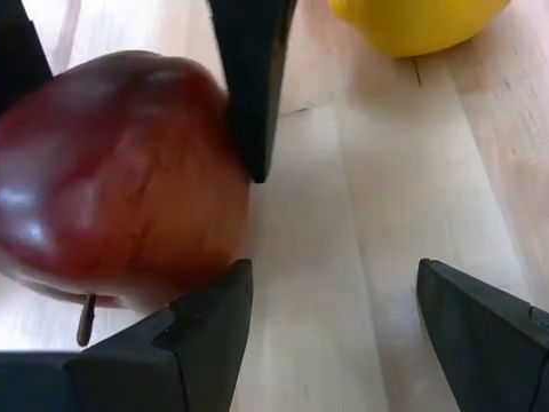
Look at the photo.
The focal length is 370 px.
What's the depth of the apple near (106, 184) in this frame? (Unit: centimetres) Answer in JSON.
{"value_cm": 8.3}
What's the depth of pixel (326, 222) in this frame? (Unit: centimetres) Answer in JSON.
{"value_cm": 12.7}
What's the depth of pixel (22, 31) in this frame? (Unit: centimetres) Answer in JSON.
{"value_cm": 13.0}
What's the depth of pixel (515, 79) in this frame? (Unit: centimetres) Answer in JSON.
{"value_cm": 12.9}
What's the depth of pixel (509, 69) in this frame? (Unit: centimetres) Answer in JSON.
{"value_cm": 13.2}
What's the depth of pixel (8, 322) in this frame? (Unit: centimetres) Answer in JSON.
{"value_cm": 14.6}
